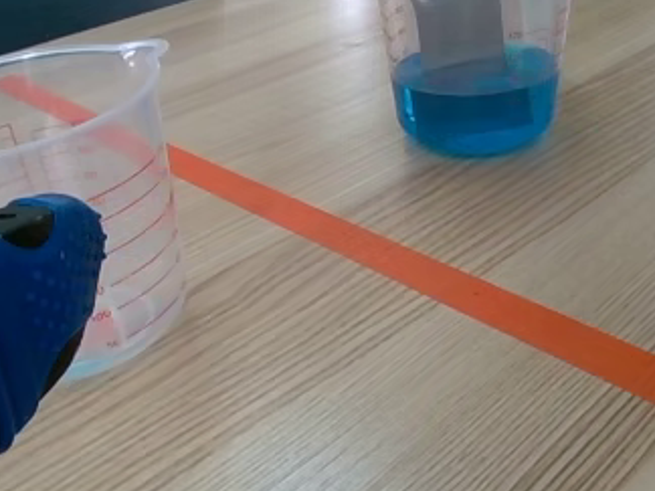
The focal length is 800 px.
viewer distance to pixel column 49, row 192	0.210 metres
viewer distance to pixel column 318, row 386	0.241 metres
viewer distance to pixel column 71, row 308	0.105 metres
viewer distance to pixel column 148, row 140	0.234 metres
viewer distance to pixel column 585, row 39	0.508 metres
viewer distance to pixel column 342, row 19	0.605 metres
